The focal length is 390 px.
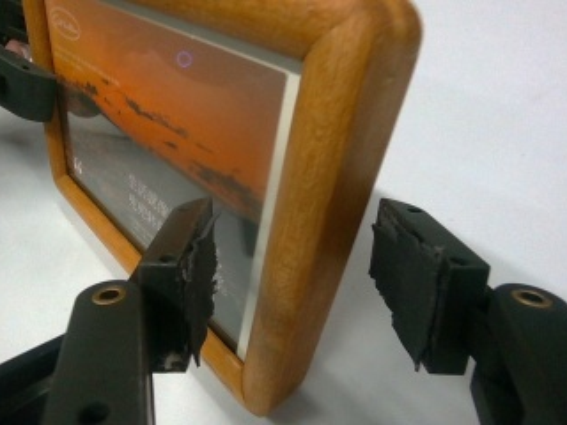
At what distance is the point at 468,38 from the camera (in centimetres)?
27.0

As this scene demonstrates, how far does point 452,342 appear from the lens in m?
0.075

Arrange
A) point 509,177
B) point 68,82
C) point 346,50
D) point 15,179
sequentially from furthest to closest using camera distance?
1. point 15,179
2. point 509,177
3. point 68,82
4. point 346,50

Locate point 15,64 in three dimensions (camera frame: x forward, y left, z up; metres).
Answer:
(0.148, 0.110, 0.061)

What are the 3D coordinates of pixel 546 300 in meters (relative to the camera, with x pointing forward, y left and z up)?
(0.067, -0.044, -0.015)

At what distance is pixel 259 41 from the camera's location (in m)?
0.070

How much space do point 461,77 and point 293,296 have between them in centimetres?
21.3

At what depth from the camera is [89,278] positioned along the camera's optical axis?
17.4 cm

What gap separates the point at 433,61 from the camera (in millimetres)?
256

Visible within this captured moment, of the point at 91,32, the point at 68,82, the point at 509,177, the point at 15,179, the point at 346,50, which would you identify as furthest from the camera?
the point at 15,179

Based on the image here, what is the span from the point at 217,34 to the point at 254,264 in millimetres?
51

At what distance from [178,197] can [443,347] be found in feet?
0.267

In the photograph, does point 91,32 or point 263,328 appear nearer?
point 263,328

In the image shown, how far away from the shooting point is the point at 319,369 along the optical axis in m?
0.138

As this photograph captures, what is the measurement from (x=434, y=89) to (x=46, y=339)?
243mm

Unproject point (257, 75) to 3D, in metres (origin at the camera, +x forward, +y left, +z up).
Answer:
(0.073, 0.005, 0.026)

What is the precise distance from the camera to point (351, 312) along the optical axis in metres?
0.151

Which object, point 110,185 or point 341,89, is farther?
point 110,185

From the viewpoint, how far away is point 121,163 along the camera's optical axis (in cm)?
15.3

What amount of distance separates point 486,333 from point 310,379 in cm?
8.0

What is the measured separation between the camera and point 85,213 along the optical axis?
18.0cm

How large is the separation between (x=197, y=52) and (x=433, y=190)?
13.7cm

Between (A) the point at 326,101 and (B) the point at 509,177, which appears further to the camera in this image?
(B) the point at 509,177
